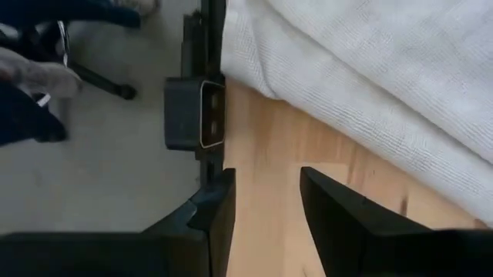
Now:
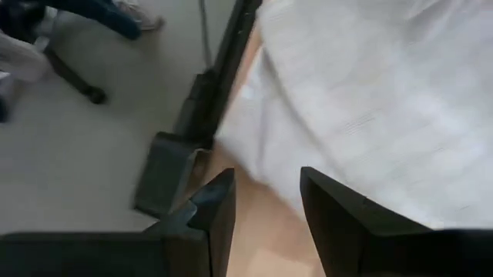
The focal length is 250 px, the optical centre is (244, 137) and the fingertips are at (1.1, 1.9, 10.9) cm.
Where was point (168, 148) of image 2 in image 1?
[179, 89]
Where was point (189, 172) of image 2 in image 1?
[202, 102]
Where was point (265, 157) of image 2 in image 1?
[270, 75]
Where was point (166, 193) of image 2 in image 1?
[190, 128]
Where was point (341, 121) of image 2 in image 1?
[334, 15]
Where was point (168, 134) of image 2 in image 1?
[177, 78]
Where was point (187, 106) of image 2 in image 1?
[185, 48]
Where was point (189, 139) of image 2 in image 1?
[195, 76]
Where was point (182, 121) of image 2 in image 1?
[185, 62]
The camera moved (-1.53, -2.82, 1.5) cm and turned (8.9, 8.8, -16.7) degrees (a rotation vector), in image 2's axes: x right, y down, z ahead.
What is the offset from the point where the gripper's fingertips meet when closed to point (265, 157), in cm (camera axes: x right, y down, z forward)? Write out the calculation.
Same point in image 1: (270, 75)
Lens distortion: small
Corrected for the turn = (270, 75) rotated by (-8.9, -8.8, 16.7) degrees = (242, 119)
Shift in y = 119 − 157 = -38 px
Pixels from centre = 119 − 137 = -18 px
Depth = (focal length × move down − pixels from centre × move ahead) / shift = (250 × (-2.82) − (-18) × 1.5) / (-38) = (-705 − (-27)) / (-38) = -678 / (-38) = 17.8 cm
Right of the camera = (x − centre x) × depth / focal length = (265 − 244) × 17.8 / 250 = 1.5 cm
Down from the camera = (y − centre y) × depth / focal length = (157 − 137) × 17.8 / 250 = 1.4 cm
From the fingertips = (right, down, depth) − fingertips = (1.5, 1.4, 17.8) − (1.1, 1.9, 10.9) = (0.4, -0.5, 6.9) cm
Would the fingertips close on that exact spot? no
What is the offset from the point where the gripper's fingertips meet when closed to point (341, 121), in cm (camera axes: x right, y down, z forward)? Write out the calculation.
Same point in image 1: (334, 15)
Lens distortion: small
Corrected for the turn = (334, 15) rotated by (-8.9, -8.8, 16.7) degrees = (312, 86)
Shift in y = 86 − 121 = -35 px
Pixels from centre = 86 − 137 = -51 px
Depth = (focal length × move down − pixels from centre × move ahead) / shift = (250 × (-2.82) − (-51) × 1.5) / (-35) = (-705 − (-76.5)) / (-35) = -628.5 / (-35) = 18.0 cm
Right of the camera = (x − centre x) × depth / focal length = (341 − 244) × 18.0 / 250 = 7.0 cm
Down from the camera = (y − centre y) × depth / focal length = (121 − 137) × 18.0 / 250 = -1.2 cm
From the fingertips = (right, down, depth) − fingertips = (7.0, -1.2, 18.0) − (1.1, 1.9, 10.9) = (5.9, -3.1, 7.1) cm
Would the fingertips close on that exact spot? no
